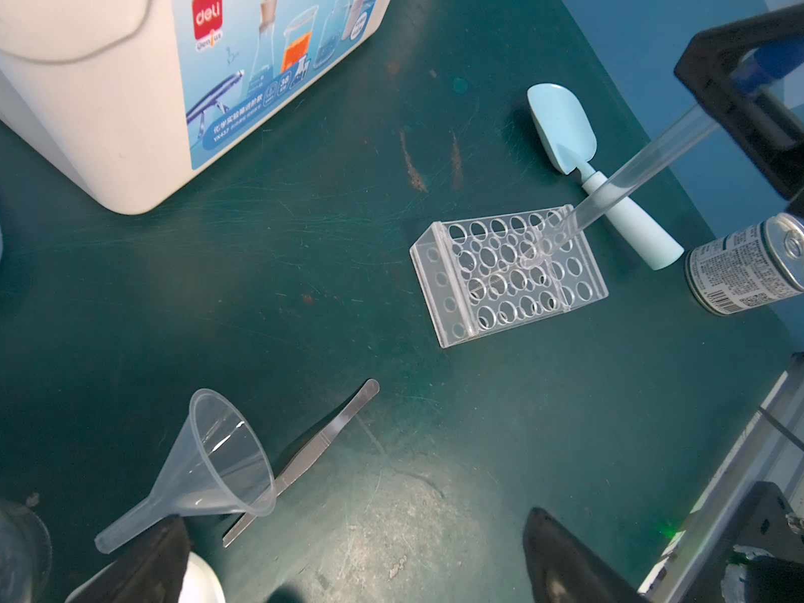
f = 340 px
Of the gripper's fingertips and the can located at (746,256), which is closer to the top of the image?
The can located at (746,256)
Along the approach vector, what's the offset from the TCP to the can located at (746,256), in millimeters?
234
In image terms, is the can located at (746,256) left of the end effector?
Nope
